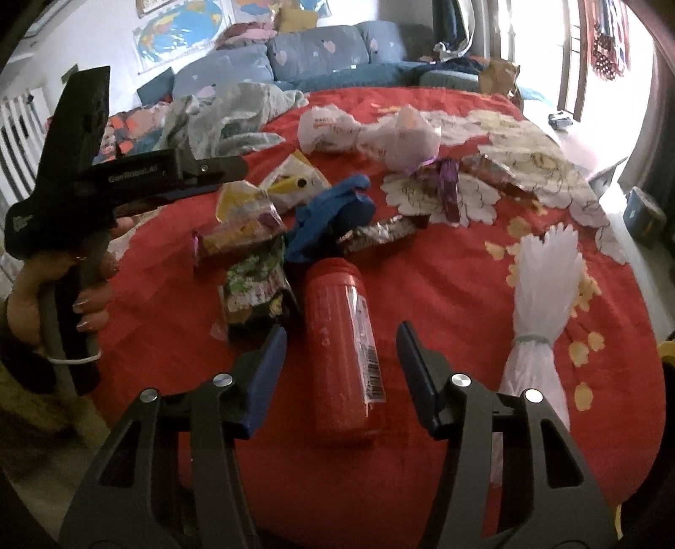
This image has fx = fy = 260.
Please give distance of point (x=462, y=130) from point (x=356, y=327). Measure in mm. 330 mm.
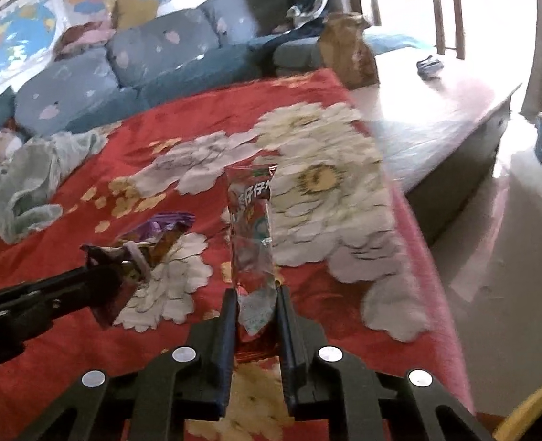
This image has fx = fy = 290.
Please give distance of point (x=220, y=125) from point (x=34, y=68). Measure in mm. 2764 mm.
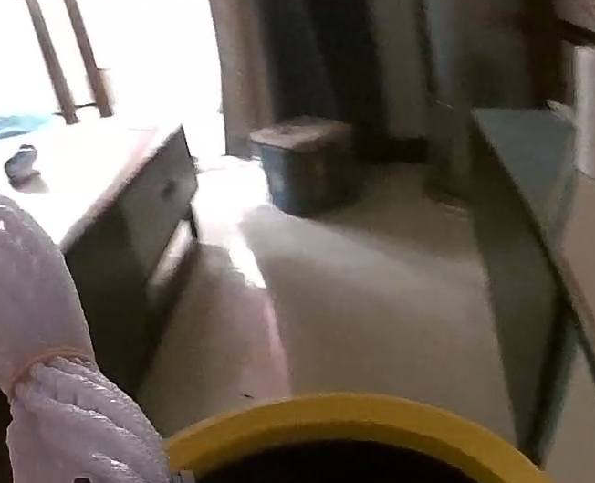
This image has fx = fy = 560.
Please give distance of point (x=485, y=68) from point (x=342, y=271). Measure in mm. 756 mm.
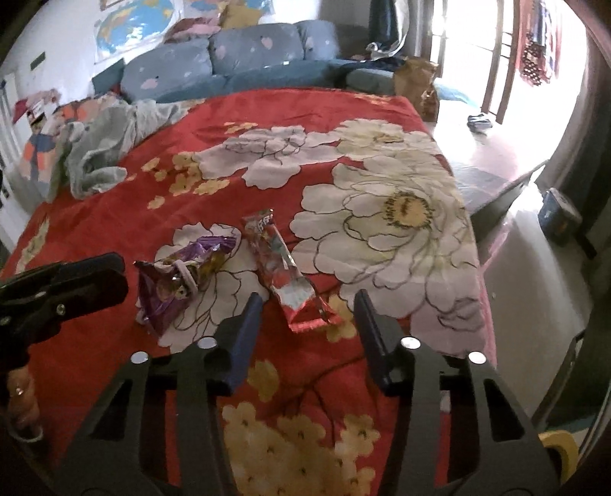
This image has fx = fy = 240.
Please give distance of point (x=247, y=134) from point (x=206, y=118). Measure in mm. 155 mm.
